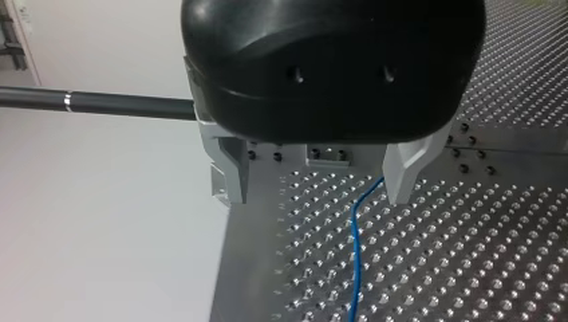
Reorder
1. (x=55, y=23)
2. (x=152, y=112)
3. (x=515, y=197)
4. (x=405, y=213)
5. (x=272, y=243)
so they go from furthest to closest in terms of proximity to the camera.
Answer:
(x=55, y=23) → (x=152, y=112) → (x=515, y=197) → (x=405, y=213) → (x=272, y=243)

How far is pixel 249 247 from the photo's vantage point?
0.35 metres

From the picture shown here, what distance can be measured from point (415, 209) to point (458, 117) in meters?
0.22

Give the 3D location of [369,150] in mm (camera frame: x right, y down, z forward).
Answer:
(95, -27, 480)

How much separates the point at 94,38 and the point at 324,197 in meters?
1.56

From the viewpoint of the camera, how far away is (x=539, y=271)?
35.6 centimetres

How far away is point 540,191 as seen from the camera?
44.6cm

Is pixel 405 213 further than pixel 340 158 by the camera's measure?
No

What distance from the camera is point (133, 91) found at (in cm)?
177.7

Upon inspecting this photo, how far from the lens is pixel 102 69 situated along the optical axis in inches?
67.28

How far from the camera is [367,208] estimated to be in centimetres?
40.6

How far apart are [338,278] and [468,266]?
120 millimetres

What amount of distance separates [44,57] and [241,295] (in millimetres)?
1756

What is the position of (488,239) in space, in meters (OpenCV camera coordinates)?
(0.188, 0.062, 0.385)

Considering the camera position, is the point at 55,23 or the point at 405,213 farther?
the point at 55,23

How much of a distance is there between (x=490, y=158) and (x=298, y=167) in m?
0.23

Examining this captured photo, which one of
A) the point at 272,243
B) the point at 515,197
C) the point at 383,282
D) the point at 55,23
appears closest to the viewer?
the point at 383,282

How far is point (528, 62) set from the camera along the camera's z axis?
0.73 m

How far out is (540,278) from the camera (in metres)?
0.35

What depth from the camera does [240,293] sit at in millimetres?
318

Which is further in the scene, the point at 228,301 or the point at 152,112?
the point at 152,112

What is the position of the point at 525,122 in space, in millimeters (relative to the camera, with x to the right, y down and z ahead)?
(325, -70, 560)

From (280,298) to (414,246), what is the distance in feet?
0.45
